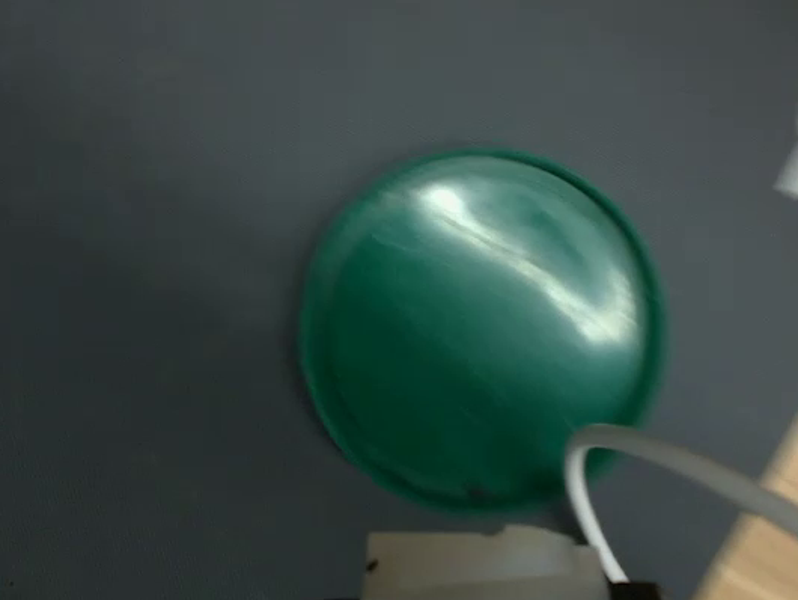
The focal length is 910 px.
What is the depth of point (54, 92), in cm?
21.5
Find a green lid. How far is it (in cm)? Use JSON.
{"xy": [482, 317], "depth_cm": 22.3}
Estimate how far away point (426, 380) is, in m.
0.22
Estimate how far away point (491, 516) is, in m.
0.23
